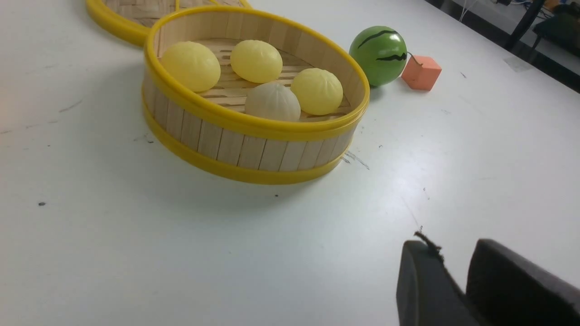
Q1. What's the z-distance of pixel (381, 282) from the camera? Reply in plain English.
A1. Around 0.314 meters.

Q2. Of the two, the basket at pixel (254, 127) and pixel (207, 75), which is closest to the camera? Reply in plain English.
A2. Pretty sure it's the basket at pixel (254, 127).

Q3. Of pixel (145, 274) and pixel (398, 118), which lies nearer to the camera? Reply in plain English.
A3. It's pixel (145, 274).

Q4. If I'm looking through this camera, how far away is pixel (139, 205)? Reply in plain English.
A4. Maybe 0.307 meters.

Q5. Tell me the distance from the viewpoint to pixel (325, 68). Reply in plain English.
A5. The depth is 0.479 meters.

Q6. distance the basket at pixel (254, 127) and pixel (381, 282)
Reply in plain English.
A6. I get 0.155 meters.

